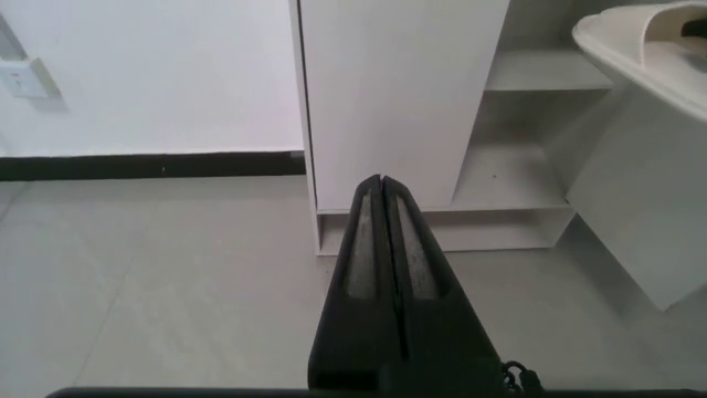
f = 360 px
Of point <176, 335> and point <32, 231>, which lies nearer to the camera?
Point <176, 335>.
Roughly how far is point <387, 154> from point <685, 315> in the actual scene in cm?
61.9 cm.
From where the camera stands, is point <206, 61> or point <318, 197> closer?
Point <318, 197>.
